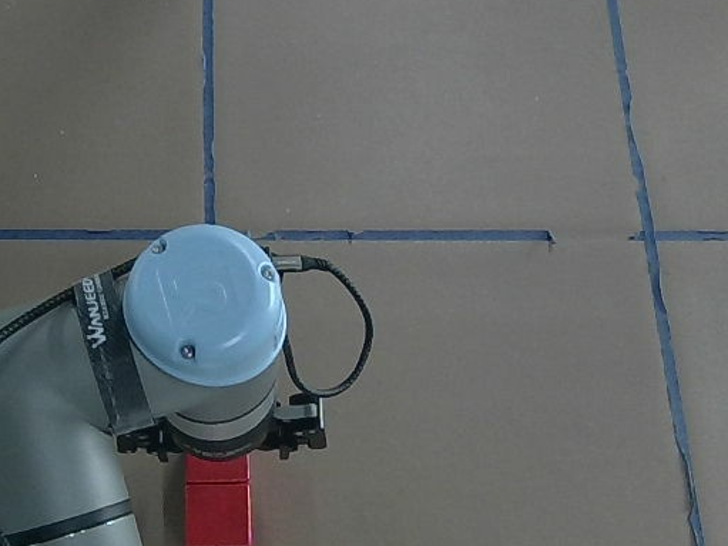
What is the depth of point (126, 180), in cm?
91.9
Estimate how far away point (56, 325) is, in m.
0.481
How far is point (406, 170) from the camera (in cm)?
92.7
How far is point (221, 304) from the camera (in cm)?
46.2
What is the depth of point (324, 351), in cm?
86.1
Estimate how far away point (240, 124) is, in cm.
94.0
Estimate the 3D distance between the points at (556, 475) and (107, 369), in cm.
48.4
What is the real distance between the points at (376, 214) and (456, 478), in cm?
24.9
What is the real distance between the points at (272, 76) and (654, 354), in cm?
43.3
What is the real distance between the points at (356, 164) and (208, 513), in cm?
37.0
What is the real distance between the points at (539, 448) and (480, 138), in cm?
30.1
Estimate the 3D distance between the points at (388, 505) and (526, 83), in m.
0.440
